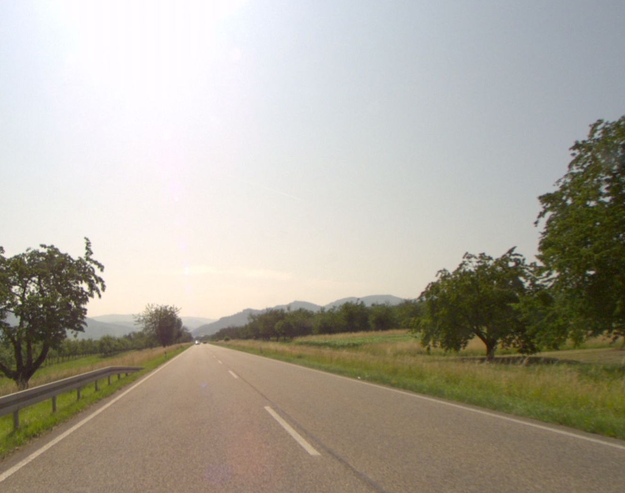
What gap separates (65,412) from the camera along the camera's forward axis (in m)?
8.32

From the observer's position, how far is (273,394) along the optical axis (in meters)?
12.0

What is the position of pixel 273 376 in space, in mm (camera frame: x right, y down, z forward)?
(-1629, 5399, 17716)

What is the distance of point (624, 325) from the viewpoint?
835 inches

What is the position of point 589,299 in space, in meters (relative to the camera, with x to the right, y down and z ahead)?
(10.83, 2.49, 21.11)

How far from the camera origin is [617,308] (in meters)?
19.6

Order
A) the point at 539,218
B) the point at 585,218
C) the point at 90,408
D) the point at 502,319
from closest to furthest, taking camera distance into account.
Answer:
the point at 90,408, the point at 585,218, the point at 539,218, the point at 502,319

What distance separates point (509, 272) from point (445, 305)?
4.20 meters

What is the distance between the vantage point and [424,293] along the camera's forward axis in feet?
113

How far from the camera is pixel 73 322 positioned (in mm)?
17184

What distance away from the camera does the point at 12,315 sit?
15959mm

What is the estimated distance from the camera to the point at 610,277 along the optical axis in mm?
23001

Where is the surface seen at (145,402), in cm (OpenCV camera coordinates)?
(-459, 419, 1067)

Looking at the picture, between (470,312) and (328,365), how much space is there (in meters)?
18.4

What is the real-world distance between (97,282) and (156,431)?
14339 millimetres

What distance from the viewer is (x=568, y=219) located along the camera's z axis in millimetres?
24143

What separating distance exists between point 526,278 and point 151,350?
3135 centimetres

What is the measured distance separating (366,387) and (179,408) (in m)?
6.30

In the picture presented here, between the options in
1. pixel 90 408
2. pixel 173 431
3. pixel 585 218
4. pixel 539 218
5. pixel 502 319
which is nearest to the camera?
pixel 173 431

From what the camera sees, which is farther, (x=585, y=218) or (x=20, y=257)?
(x=585, y=218)

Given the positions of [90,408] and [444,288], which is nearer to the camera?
[90,408]

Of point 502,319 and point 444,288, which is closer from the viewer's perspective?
point 502,319

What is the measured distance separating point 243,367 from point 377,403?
14123 mm
